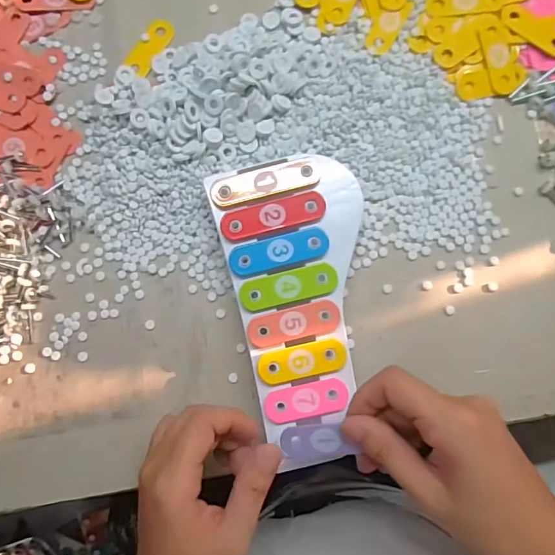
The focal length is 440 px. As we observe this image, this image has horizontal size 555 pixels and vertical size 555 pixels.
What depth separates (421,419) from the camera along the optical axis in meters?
0.241

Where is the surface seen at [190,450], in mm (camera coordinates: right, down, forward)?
(-52, 102, 256)

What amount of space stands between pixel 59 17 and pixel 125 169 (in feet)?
0.523

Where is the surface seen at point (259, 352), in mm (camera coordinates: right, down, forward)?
(-14, 55, 319)

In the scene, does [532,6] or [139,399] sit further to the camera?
[532,6]

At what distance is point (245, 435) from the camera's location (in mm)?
280

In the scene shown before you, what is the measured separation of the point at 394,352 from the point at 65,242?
0.937 feet

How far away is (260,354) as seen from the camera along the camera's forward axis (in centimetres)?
31.9

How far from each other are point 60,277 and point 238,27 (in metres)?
0.267

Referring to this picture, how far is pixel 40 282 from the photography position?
0.350m

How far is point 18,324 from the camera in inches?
13.63

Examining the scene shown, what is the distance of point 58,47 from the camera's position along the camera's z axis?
1.238ft

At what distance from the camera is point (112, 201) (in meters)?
0.361

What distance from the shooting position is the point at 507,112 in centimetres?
38.4

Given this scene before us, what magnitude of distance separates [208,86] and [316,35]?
0.369 ft

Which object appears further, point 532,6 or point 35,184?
point 532,6

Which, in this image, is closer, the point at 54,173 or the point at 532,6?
the point at 54,173

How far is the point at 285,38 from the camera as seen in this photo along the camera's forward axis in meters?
0.385

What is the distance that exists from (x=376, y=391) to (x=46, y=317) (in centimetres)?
26.6

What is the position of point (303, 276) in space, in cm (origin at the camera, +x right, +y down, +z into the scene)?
(1.9, -0.1, 32.4)

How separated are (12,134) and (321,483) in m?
0.417
